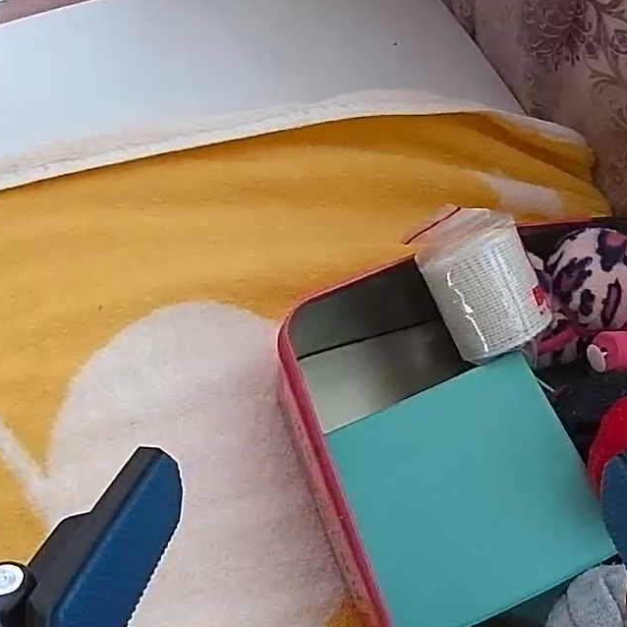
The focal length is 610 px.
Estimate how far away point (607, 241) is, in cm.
23.5
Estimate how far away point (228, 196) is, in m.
0.30
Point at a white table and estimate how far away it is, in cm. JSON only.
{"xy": [85, 69], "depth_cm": 33.9}
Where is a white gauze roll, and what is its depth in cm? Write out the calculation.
Position in the image: (484, 290)
Edges: (450, 207), (510, 351)
Apparent size = sqrt((510 - 450)^2 + (351 - 207)^2) = 156 px
Real size: about 5.4 cm
Depth = focal length * real size / apparent size = 610 * 5.4 / 156 = 21.1 cm
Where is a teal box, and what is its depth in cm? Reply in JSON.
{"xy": [460, 500], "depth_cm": 18.4}
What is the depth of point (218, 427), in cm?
24.1
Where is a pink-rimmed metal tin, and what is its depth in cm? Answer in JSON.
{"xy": [298, 372], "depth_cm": 19.9}
